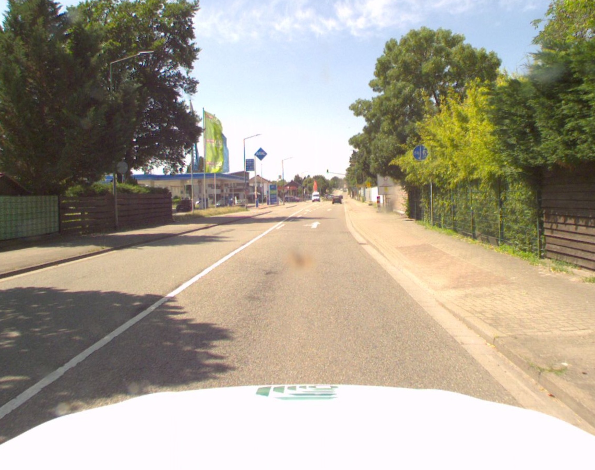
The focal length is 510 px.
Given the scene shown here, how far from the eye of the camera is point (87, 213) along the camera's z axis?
2202cm

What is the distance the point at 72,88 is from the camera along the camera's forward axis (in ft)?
60.5

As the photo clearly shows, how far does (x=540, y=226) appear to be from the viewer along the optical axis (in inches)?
412

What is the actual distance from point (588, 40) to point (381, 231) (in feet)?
44.4

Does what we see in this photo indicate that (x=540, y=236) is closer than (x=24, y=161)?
Yes

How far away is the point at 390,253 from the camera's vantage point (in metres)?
13.0

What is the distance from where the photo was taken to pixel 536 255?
10.8 meters

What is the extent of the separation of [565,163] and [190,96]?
31.4 metres

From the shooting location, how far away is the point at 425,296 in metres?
7.78

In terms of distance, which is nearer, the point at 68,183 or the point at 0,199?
the point at 0,199

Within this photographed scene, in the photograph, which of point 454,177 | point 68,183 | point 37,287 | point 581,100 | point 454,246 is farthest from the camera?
point 68,183

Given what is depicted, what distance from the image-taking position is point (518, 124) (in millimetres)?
9224

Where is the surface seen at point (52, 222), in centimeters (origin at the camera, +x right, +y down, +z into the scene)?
(-949, -51, 1944)

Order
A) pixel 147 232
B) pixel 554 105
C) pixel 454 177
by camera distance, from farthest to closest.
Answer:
pixel 147 232 → pixel 454 177 → pixel 554 105

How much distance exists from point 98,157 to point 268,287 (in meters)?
13.0

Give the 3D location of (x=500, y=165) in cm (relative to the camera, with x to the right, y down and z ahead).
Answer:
(475, -163, 1186)

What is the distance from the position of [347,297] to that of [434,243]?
7053 millimetres

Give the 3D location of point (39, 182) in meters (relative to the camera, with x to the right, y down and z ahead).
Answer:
(-9.56, -1.95, 18.45)

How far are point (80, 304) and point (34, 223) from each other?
40.0 ft

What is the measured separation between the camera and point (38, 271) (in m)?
11.5

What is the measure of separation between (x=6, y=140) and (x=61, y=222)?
4.38m

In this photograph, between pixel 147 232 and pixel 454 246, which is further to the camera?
pixel 147 232

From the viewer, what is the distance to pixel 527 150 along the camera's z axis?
9213 millimetres
